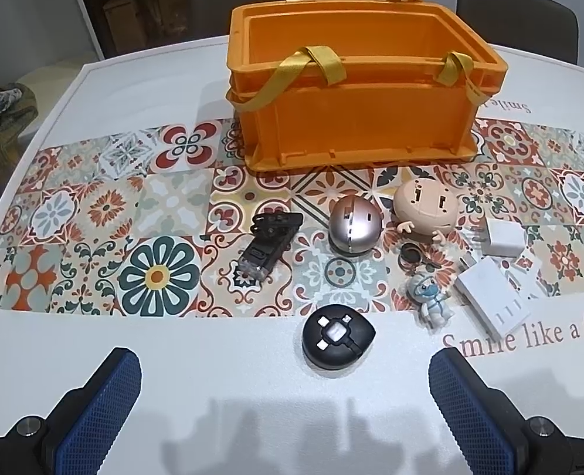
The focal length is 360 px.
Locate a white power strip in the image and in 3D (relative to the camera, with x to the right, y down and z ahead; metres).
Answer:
(494, 299), at (0.193, 0.057, 0.300)

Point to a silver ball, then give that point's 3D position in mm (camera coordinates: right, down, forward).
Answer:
[355, 223], at (60, -13, 340)

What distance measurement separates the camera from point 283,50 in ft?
1.48

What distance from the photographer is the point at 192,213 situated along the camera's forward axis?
394 mm

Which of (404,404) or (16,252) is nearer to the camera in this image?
(404,404)

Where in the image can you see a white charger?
(501, 239)

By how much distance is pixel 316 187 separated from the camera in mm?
406

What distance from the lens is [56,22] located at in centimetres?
114.9

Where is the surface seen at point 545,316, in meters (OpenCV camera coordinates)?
(0.265, 0.079, 0.302)

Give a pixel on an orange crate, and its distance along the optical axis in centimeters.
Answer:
[366,128], 38.2 centimeters

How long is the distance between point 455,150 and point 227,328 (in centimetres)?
33.2

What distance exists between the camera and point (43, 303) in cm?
33.6

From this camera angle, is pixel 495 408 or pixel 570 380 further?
pixel 570 380

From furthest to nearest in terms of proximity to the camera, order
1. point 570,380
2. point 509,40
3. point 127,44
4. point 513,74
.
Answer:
1. point 127,44
2. point 509,40
3. point 513,74
4. point 570,380

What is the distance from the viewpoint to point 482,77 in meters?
0.31

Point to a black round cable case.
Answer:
(339, 336)

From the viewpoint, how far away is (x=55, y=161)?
0.47 meters

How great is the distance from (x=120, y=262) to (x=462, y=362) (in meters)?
0.36

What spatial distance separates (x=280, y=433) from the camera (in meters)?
0.27

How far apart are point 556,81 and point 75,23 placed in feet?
5.77

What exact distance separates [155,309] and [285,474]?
195mm

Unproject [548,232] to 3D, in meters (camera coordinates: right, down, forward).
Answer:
(0.312, -0.009, 0.358)
